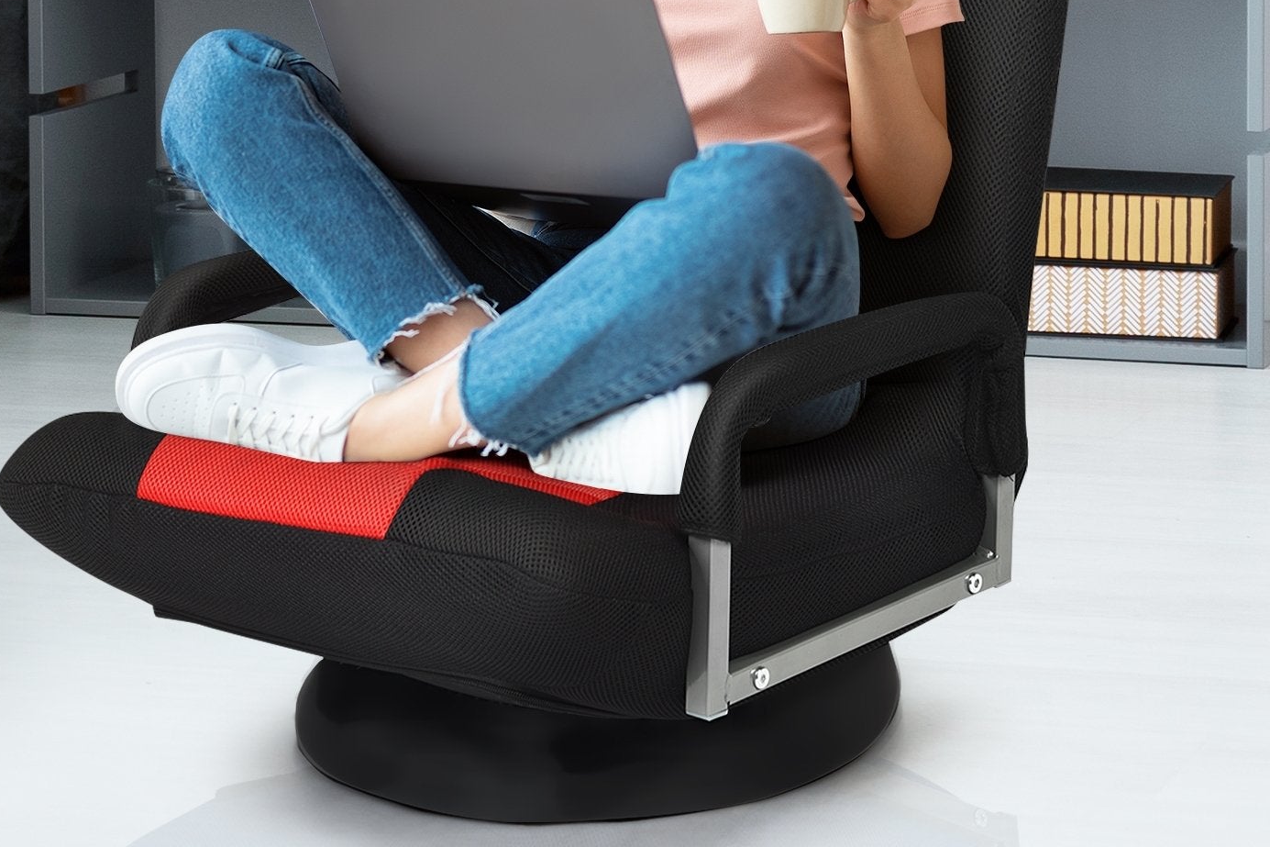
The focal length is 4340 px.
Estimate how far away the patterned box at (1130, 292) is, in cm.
565.0
